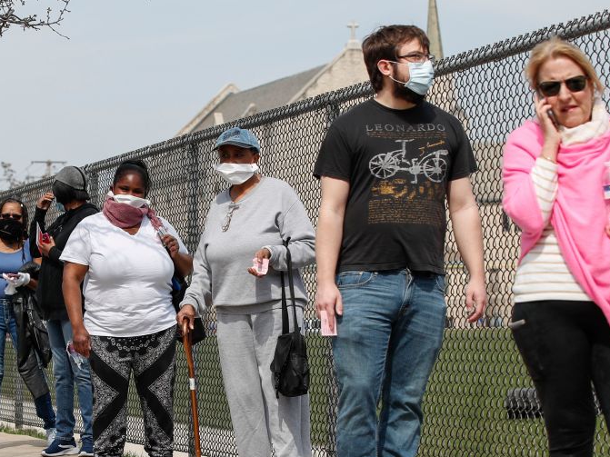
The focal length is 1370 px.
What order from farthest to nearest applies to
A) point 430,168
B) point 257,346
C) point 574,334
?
point 257,346 > point 430,168 > point 574,334

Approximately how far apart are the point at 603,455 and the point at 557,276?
14.1ft

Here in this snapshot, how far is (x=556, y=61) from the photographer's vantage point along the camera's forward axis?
491 centimetres

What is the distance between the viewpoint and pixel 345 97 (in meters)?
7.51

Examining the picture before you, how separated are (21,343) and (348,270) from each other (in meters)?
5.16

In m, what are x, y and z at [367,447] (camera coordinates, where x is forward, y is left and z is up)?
(6.12, -0.28, -0.98)

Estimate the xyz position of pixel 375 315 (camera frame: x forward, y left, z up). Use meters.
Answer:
(6.03, -0.31, -0.38)

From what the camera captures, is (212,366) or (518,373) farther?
(212,366)

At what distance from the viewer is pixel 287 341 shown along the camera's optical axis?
6855 mm

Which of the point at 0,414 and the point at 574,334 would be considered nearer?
the point at 574,334

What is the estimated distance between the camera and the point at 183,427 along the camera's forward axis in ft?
34.8

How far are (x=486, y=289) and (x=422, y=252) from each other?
0.66 metres

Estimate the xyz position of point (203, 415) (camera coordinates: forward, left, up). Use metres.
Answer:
(10.18, 0.76, -1.40)

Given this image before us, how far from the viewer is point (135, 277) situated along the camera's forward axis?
321 inches

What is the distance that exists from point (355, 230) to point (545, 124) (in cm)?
137

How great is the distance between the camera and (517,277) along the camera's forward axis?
500cm

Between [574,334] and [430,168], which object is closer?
[574,334]

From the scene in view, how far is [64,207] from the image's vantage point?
9955mm

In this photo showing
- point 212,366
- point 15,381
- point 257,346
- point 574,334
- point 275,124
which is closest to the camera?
point 574,334

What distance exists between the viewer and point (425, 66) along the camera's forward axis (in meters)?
6.08

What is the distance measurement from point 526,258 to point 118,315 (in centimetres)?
373

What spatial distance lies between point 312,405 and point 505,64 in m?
4.06

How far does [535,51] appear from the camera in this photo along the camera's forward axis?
497 cm
